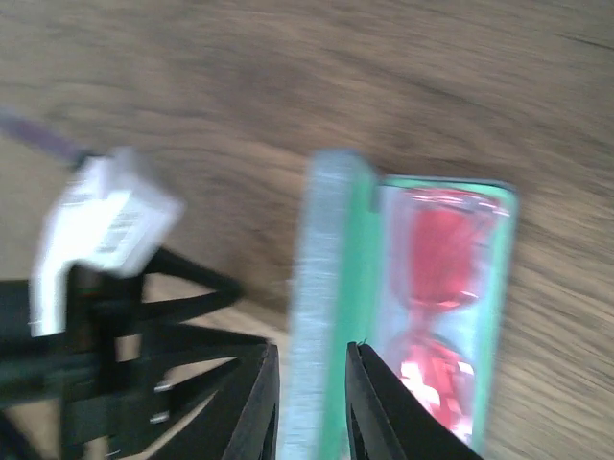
Check the photo: how much farther is the sunglasses seen at (436, 287) than the spot at (52, 258)?
1) 3 in 2) 2 in
2

dist the spot at (17, 295) to the sunglasses seen at (436, 287)?
1) 8 in 2) 12 in
1

How far from the camera would you say the spot at (504, 279) is?
1) 8 in 2) 4 in
1

Which is farther away in this picture, the spot at (529, 377) or the spot at (17, 295)?
1) the spot at (529, 377) 2) the spot at (17, 295)
1

What distance separates the spot at (170, 264) from the camera?
1) 9 in 2) 22 in 3) 14 in 4) 36 in
1

Find which of the spot at (110, 402) and the spot at (277, 54) lies farther from the camera.
1) the spot at (277, 54) 2) the spot at (110, 402)
1

Measure the spot at (277, 54) to the spot at (170, 264), straight line.
1) 4 in 2) 6 in 3) 3 in
2

